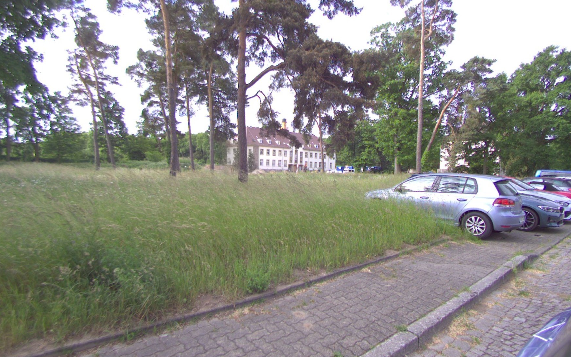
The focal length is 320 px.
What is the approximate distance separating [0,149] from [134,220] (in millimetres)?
96280

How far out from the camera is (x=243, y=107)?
14726 millimetres

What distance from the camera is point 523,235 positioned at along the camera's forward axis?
8192mm

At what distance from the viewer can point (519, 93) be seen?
65.9 metres

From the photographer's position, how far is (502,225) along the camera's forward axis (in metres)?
7.15

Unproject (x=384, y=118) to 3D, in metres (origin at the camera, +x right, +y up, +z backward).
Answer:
(16.93, 9.83, -55.29)

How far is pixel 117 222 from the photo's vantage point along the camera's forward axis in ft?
12.1

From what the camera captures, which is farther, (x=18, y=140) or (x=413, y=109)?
(x=18, y=140)

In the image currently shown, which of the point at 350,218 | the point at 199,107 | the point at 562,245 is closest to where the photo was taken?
the point at 350,218

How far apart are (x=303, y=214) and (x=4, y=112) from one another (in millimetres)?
98288

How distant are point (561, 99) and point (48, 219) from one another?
79700mm

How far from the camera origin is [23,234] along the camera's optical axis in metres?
3.28

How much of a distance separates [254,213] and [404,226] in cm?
313

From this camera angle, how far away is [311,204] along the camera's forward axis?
579 centimetres

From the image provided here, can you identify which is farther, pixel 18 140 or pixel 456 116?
pixel 18 140

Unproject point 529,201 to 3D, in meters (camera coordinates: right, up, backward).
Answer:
(6.71, -0.61, -8.95)

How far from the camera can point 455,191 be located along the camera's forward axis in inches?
318

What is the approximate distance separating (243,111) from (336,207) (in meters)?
10.4

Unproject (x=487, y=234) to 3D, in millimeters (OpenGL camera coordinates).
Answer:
(4579, -1208, -7355)

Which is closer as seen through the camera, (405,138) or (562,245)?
(562,245)

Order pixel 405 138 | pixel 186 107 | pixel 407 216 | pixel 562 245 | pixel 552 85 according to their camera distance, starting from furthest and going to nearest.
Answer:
1. pixel 552 85
2. pixel 405 138
3. pixel 186 107
4. pixel 562 245
5. pixel 407 216

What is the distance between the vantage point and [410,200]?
750 centimetres

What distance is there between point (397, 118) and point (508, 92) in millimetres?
22756
